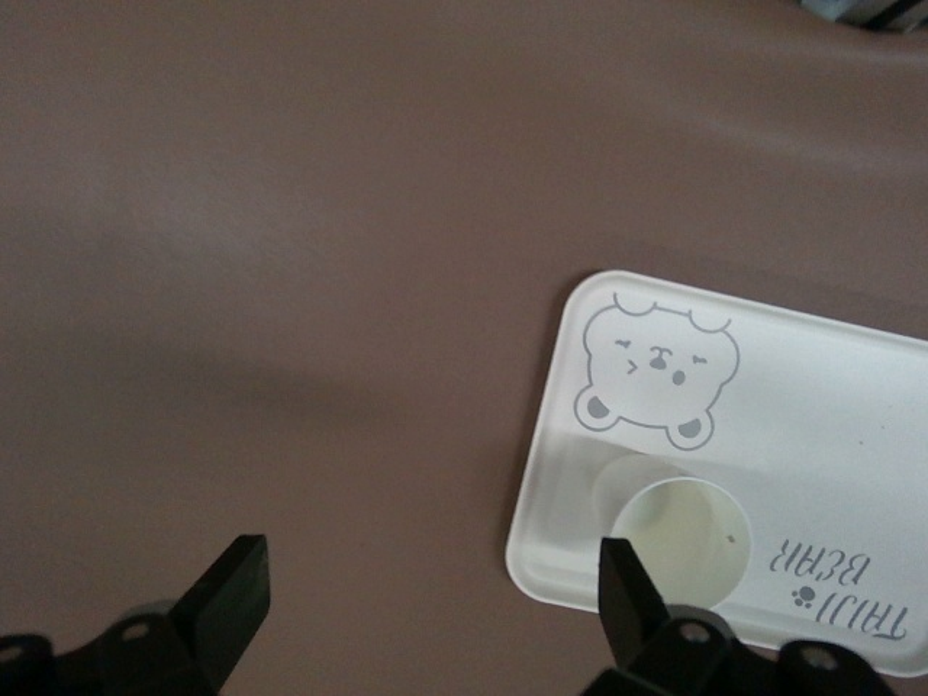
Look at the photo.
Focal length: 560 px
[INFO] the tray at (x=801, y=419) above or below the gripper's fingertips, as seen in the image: above
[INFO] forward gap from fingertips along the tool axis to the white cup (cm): 19.7
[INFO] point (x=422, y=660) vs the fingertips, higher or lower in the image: lower
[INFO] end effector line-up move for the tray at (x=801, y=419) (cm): right 22.9 and up 0.1
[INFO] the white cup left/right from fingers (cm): right 15.4
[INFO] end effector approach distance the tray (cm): 20.4
